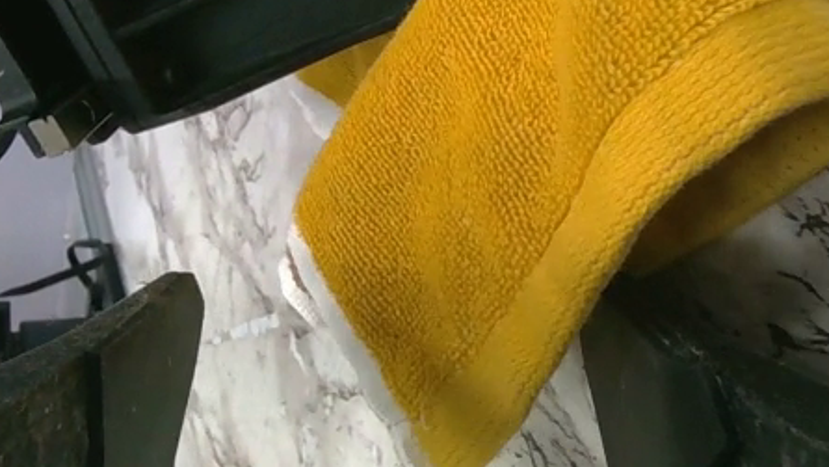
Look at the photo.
(1) Is the gripper pointing at the towel at 631,69 tightly enough, meaning within 3 cm? Answer yes or no.
Solution: no
